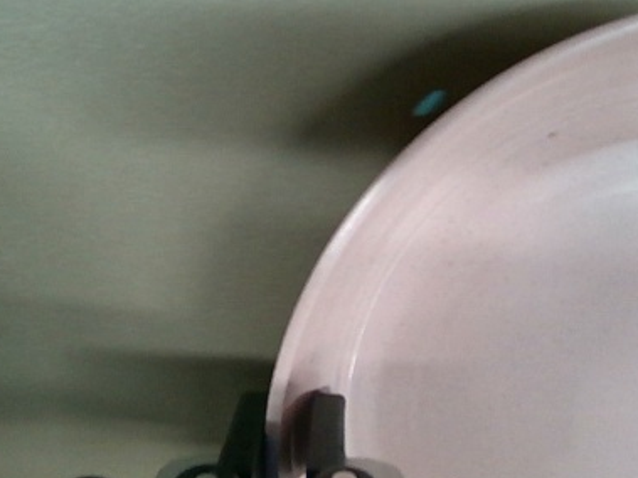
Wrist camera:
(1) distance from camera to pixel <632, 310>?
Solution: approximately 0.161 m
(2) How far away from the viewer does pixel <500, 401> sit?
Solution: approximately 0.170 m
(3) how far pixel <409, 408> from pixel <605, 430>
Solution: approximately 0.053 m
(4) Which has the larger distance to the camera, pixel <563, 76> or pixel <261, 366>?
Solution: pixel <261, 366>
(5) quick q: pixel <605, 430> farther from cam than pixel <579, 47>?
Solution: yes
